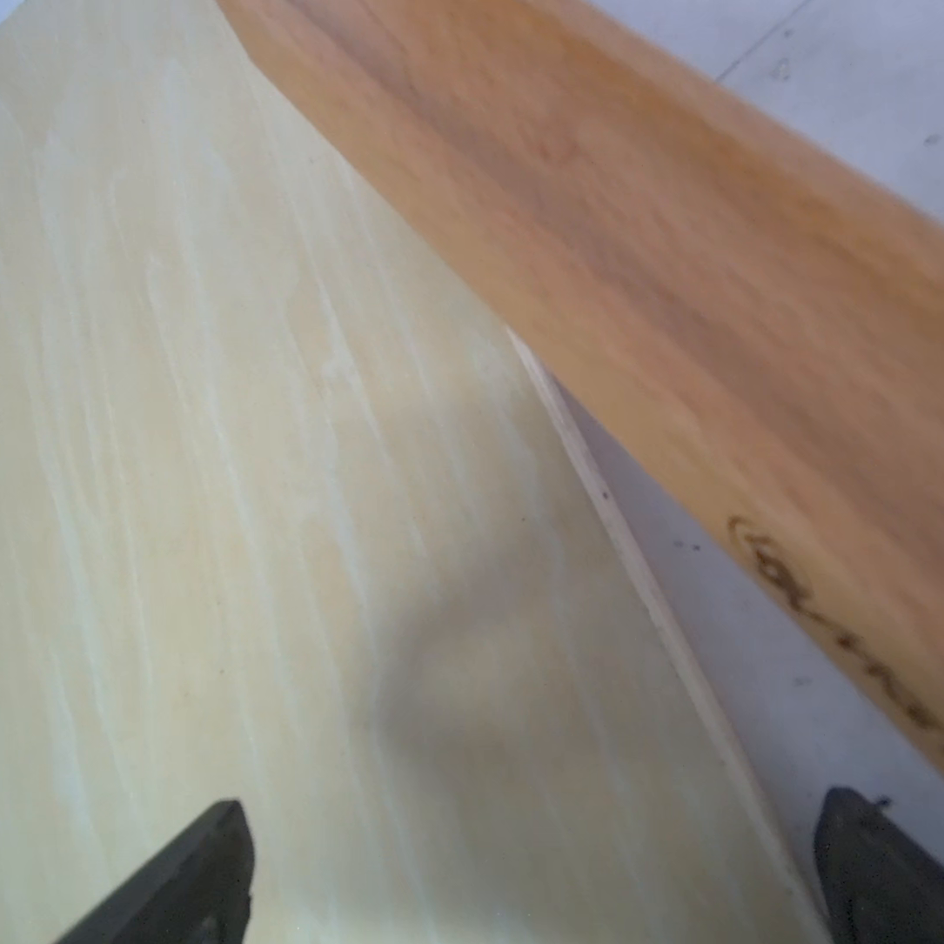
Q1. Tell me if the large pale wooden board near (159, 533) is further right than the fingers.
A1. No.

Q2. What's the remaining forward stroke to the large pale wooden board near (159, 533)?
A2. Approximately 3 inches.

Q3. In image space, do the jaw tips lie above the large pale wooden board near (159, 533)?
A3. No.

